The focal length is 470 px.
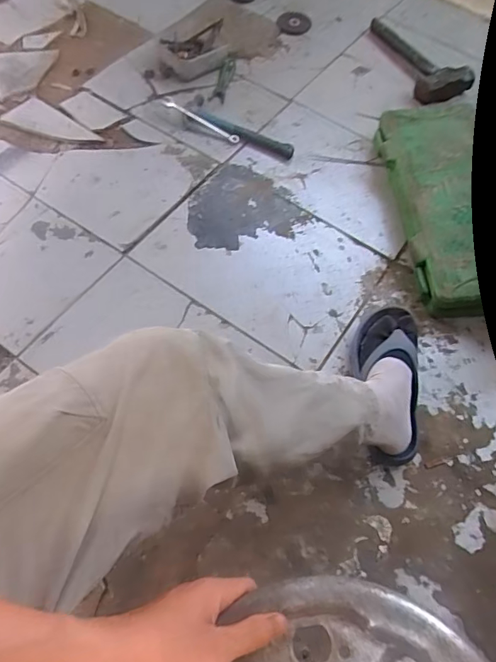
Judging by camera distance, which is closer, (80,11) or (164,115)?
(164,115)

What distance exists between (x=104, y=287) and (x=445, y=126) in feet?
2.364

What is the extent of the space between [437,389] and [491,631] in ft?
1.083

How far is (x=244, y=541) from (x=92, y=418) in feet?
1.323

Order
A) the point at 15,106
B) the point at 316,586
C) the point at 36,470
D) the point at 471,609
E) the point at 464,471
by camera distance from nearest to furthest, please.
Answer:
the point at 36,470
the point at 316,586
the point at 471,609
the point at 464,471
the point at 15,106

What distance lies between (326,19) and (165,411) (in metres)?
1.220

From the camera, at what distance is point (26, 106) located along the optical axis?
1000mm

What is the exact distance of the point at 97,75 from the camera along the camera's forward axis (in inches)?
42.20

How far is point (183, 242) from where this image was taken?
2.864 ft

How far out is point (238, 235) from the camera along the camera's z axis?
0.880m

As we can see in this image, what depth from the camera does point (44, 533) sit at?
0.303 metres

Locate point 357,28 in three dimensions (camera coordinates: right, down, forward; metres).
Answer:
(0.273, -0.756, 1.168)

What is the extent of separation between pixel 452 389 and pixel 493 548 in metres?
0.234

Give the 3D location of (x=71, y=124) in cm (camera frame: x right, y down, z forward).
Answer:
(-37.3, -43.5, 98.6)

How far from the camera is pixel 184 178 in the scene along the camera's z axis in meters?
0.934

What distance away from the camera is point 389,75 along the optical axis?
1.084 m

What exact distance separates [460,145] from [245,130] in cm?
43.2

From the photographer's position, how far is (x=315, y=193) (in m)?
0.932

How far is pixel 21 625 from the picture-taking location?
267 millimetres

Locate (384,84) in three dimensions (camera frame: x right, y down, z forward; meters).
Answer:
(0.317, -0.569, 1.081)

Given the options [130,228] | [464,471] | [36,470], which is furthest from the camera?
[130,228]

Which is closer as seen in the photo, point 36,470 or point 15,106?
point 36,470

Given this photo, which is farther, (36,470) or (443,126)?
(443,126)
